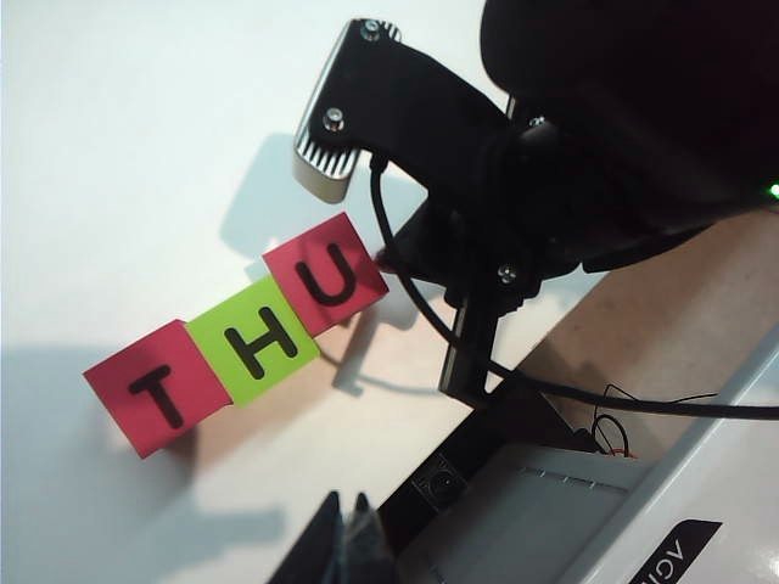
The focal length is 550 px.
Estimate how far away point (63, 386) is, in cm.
31.1
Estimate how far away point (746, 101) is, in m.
0.117
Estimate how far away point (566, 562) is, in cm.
47.8
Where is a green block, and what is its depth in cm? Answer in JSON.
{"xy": [250, 337], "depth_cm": 28.8}
